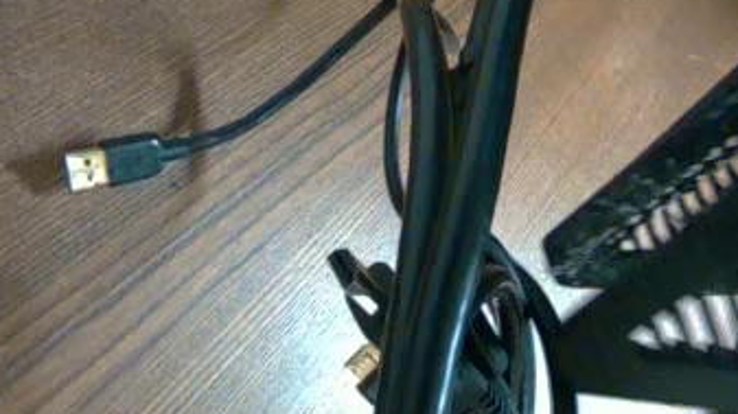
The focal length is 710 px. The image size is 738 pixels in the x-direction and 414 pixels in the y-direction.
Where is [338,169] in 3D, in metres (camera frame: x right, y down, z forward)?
(-0.013, -0.016, 0.319)

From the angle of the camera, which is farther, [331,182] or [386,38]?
[386,38]

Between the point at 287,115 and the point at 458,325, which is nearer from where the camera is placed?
the point at 458,325

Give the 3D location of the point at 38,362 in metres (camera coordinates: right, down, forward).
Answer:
(-0.103, 0.049, 0.224)

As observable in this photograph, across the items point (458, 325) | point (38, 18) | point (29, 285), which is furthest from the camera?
point (38, 18)

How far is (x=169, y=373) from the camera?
248 mm

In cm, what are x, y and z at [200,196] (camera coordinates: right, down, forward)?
(-6.3, -0.4, 27.4)

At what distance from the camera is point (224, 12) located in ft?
0.993

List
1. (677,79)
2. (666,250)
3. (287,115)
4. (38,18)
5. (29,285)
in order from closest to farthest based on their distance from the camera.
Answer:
1. (666,250)
2. (29,285)
3. (38,18)
4. (287,115)
5. (677,79)

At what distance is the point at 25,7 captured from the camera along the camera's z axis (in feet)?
0.825

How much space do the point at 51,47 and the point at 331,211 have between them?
0.124m

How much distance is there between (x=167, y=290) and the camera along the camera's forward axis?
10.07 inches

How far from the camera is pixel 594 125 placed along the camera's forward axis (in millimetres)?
462

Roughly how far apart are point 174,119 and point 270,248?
0.062m

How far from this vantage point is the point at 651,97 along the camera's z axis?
1.712 feet

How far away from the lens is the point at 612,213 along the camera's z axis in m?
0.187

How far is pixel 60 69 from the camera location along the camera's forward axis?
0.253m

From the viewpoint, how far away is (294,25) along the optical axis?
1.065 ft

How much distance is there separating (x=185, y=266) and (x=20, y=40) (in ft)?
0.308

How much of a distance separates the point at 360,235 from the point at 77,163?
122 millimetres

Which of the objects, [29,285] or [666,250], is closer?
[666,250]

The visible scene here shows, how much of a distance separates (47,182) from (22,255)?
0.026 meters

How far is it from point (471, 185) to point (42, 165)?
0.663 feet
